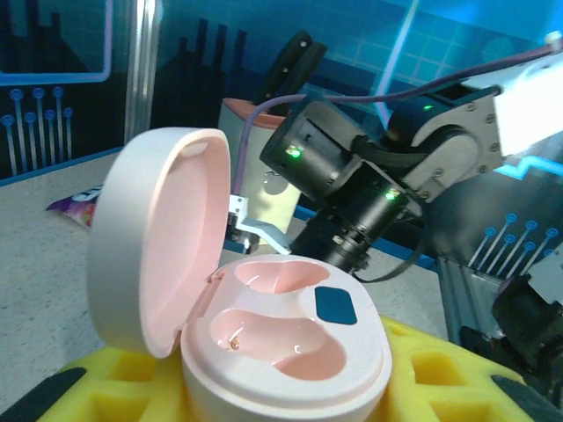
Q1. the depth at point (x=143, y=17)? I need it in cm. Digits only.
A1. 68.7

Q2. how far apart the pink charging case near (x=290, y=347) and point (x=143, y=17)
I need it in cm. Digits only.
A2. 80.1

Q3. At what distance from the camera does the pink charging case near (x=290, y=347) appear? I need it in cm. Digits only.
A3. 6.3

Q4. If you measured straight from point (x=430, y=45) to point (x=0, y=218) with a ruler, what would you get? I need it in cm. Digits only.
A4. 71.0

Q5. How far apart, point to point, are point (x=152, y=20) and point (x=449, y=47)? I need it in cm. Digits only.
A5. 57.3

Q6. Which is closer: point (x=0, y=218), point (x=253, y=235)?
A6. point (x=253, y=235)

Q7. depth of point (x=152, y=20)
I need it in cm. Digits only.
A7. 69.6

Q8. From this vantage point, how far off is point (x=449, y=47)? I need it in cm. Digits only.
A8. 56.9

